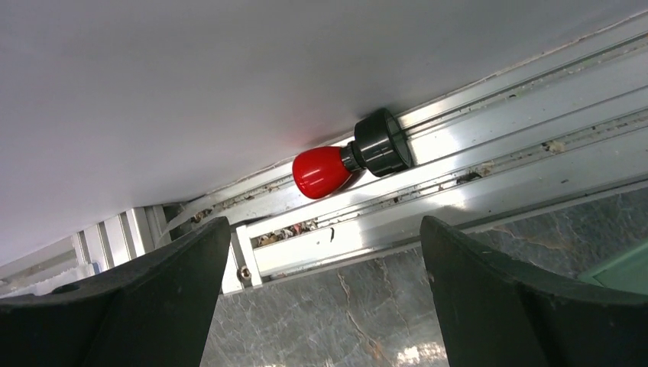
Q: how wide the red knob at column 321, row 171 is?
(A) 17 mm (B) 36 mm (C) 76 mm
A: B
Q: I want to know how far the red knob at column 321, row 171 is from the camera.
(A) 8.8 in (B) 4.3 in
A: A
